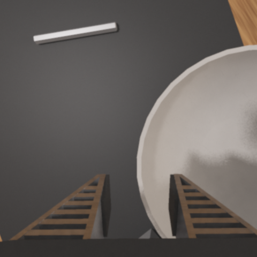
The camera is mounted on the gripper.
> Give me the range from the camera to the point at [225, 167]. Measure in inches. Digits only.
8.8
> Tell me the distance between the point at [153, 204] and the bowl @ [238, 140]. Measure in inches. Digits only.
3.6
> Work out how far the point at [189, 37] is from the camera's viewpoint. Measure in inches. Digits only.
8.8
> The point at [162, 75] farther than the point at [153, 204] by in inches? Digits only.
1.4
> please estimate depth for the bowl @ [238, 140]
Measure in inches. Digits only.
8.6
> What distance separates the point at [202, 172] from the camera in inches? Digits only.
8.9
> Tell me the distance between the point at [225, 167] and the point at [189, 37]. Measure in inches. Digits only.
4.5
